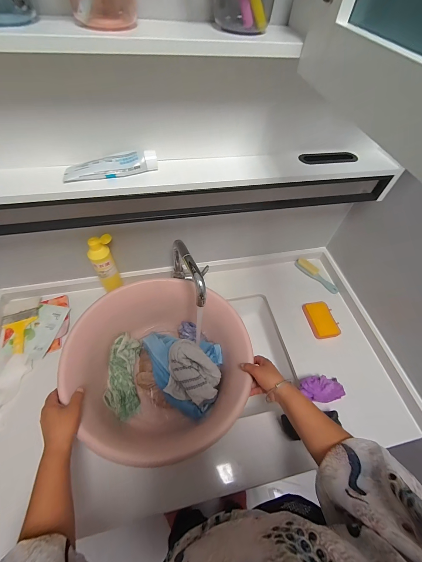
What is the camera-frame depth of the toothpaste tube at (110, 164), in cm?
44.5
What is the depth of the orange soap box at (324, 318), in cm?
75.8
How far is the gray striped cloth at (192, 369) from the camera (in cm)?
62.9
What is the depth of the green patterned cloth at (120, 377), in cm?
67.3
